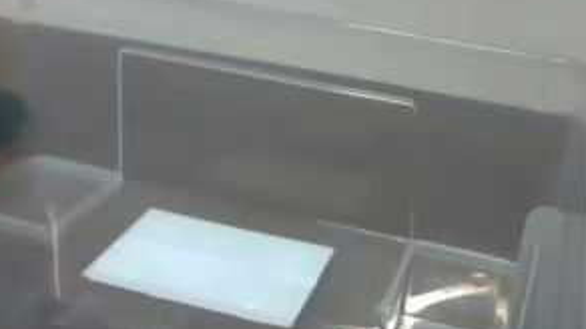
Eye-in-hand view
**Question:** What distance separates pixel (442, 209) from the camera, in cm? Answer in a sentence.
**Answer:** The distance from the camera to pixel (442, 209) is 37.1 centimeters.

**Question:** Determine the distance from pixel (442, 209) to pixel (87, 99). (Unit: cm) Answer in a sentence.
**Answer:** A string stretched from pixel (442, 209) to pixel (87, 99) would measure 23.5 centimeters.

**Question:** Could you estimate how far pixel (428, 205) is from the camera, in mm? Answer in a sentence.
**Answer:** The z-distance from the camera to pixel (428, 205) is 374 millimeters.

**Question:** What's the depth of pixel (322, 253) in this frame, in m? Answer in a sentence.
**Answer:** Relative to the camera, pixel (322, 253) sits at a depth of 0.383 meters.

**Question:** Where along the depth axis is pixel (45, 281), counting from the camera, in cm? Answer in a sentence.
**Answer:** In camera coordinates, pixel (45, 281) has a depth of 37.0 centimeters.

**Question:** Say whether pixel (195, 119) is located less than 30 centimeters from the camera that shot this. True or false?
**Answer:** False.

